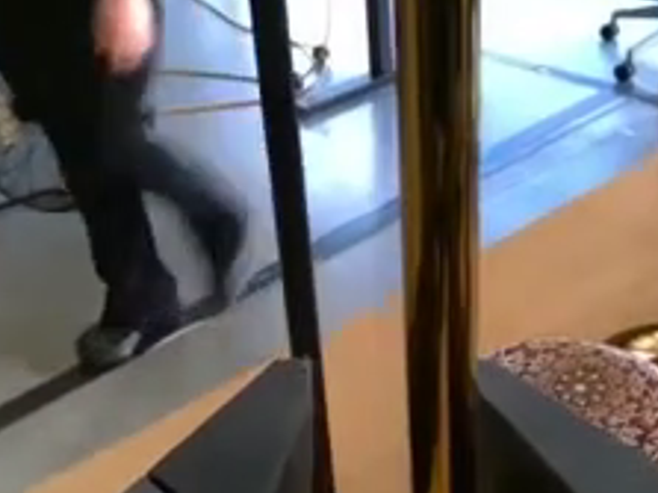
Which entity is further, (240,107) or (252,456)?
(240,107)

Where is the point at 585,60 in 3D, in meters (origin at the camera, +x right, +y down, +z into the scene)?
(0.840, -0.611, 3.162)

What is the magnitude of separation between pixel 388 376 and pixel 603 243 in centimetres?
11.6

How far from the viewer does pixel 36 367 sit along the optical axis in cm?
196.4

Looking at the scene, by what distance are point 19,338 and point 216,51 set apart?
5.849ft

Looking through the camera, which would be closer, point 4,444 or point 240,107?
point 4,444

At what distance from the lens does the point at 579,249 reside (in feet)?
1.229

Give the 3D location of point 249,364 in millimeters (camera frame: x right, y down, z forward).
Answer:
(-164, 240, 1947)

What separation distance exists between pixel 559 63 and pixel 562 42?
0.189 m

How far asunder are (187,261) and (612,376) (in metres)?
2.084

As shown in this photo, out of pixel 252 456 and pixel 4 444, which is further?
pixel 4 444

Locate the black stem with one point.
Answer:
(281, 137)

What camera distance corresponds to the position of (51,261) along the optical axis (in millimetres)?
2336

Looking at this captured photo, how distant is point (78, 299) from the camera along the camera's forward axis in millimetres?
2182

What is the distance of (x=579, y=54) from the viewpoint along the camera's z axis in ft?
10.558

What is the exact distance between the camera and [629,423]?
9.00 inches

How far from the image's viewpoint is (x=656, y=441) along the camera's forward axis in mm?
224

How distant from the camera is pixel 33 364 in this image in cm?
197.5
